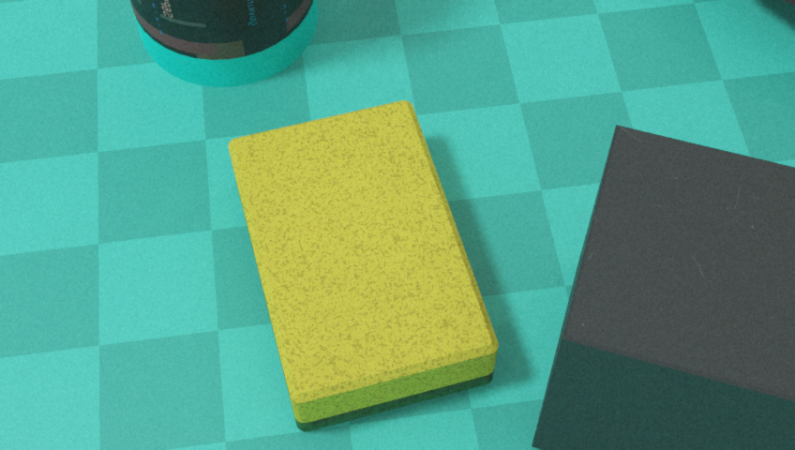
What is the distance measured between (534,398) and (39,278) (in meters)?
0.16

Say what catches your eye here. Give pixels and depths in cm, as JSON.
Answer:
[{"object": "sponge", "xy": [361, 265], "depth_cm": 33.1}]

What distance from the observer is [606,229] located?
0.28 meters

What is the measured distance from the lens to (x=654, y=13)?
0.41 m

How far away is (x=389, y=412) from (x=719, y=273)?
4.29 inches

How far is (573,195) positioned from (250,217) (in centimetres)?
10.7

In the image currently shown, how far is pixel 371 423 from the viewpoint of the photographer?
332 mm

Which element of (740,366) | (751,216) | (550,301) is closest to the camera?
(740,366)

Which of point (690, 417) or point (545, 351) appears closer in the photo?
point (690, 417)

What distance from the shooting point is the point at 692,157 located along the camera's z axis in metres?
0.29

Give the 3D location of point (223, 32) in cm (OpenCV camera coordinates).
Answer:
(-5.7, -6.3, 37.2)

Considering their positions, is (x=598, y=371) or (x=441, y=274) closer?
(x=598, y=371)

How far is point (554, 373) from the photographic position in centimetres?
28.2

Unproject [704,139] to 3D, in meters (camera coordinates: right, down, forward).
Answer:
(0.104, -0.029, 0.385)

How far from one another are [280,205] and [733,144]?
156mm

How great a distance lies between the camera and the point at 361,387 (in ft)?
1.03

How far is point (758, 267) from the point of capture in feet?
0.90

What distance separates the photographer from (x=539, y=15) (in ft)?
1.36
